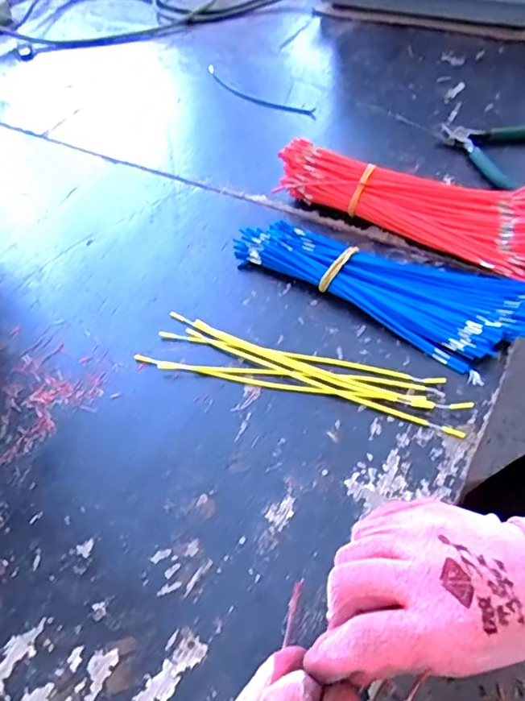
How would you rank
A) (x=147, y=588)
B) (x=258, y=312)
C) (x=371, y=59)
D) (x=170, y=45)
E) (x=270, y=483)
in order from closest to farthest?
(x=147, y=588), (x=270, y=483), (x=258, y=312), (x=371, y=59), (x=170, y=45)

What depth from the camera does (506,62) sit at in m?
0.68

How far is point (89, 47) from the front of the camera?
81.8 centimetres

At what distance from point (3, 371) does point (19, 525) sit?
0.14 m

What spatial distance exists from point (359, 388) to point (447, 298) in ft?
0.35

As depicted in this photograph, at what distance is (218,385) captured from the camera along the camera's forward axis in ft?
1.40

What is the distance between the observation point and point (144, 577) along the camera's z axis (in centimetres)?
33.8

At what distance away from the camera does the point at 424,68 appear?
0.70 m

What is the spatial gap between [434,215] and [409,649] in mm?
368

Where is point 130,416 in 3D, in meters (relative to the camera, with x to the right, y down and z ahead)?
(-0.100, 0.050, 0.412)

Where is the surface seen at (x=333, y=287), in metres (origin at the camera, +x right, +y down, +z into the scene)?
(0.060, -0.053, 0.458)

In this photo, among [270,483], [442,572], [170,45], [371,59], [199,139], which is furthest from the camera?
[170,45]

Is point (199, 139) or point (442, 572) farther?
point (199, 139)

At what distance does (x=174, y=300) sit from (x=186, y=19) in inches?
24.14

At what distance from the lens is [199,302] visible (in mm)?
479

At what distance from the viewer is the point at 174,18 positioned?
871mm

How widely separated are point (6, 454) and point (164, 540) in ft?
0.48

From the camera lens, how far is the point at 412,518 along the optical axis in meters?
0.26

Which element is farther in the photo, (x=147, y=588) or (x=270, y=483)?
(x=270, y=483)

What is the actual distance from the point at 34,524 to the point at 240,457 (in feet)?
0.48

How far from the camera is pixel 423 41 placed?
738 mm

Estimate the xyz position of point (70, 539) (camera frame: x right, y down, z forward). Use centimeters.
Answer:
(-12.7, 12.5, 36.0)

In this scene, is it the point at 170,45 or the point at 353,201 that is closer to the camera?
the point at 353,201
